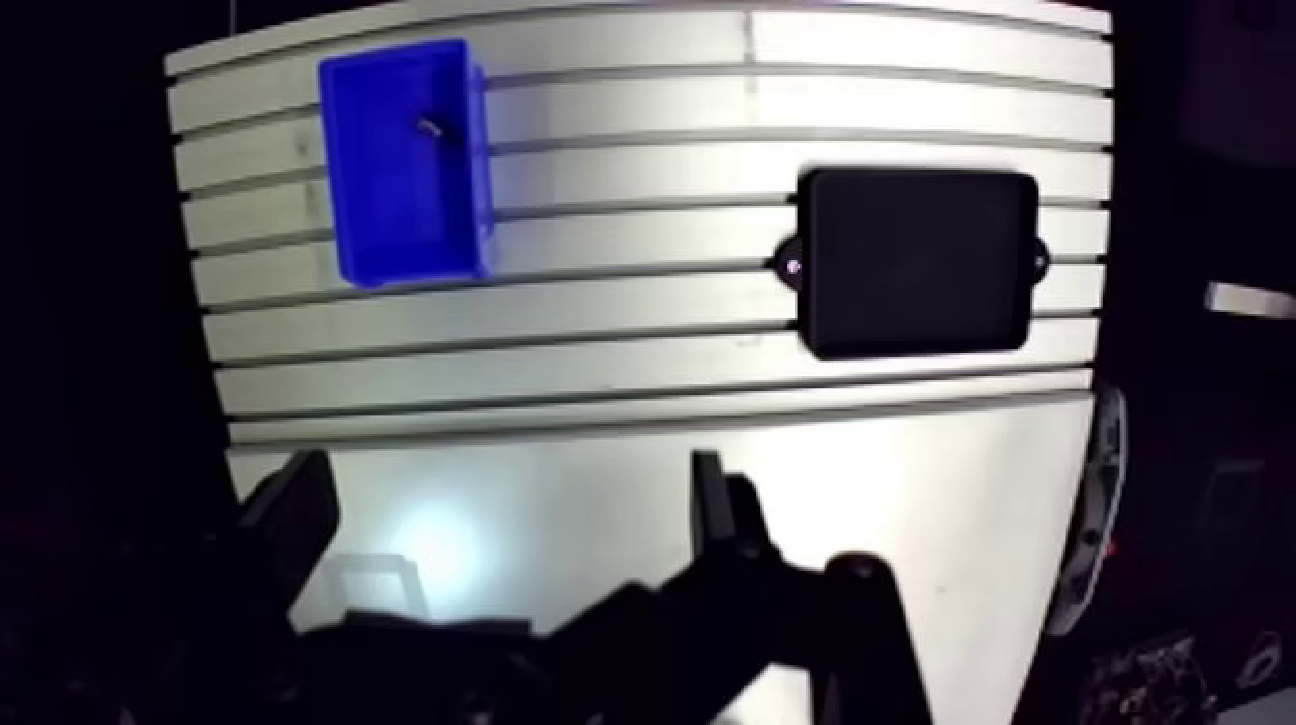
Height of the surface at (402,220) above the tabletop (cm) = 0.0
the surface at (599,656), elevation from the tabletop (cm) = 47.6
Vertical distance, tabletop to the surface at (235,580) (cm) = 45.2
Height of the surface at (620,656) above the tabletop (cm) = 47.6
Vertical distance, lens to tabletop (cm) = 55.1
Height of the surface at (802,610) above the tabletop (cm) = 45.1
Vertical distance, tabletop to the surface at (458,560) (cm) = 0.0
